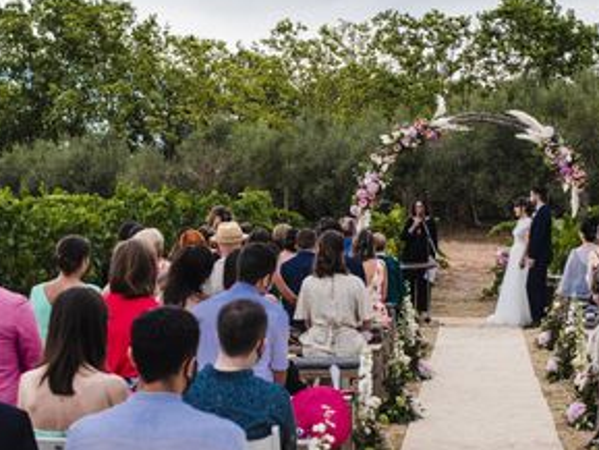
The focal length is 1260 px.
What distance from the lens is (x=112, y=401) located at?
16.2 feet

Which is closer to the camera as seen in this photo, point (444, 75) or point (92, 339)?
point (92, 339)

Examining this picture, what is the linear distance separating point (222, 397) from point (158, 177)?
4076 centimetres

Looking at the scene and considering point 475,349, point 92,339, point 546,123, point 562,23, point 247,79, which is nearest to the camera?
point 92,339

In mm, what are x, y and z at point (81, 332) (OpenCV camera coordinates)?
(-843, 419, 4941)

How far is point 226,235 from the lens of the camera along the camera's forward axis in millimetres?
9537

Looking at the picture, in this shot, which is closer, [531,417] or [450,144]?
[531,417]

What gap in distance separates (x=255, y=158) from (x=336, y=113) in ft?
42.1

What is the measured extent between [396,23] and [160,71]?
11.5 m

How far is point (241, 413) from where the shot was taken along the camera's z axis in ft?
16.0

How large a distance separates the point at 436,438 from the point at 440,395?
2.41 meters

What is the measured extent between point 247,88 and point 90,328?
168 feet

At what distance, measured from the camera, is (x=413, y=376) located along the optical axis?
14.0m

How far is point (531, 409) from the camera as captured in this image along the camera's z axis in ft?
39.4

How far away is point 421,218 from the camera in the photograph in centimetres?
1966

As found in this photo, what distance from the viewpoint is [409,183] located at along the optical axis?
3773 centimetres

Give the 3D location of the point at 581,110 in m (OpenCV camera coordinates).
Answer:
(7.76, -3.14, 34.53)

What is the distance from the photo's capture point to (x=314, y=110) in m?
54.6

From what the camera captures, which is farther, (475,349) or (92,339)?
(475,349)

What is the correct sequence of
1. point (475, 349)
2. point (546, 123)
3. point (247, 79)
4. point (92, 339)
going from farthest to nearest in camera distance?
point (247, 79), point (546, 123), point (475, 349), point (92, 339)

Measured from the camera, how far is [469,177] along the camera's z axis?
36.8 m

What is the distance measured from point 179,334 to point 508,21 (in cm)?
4593

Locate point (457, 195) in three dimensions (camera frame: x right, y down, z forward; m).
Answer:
(4.68, -0.86, 37.37)
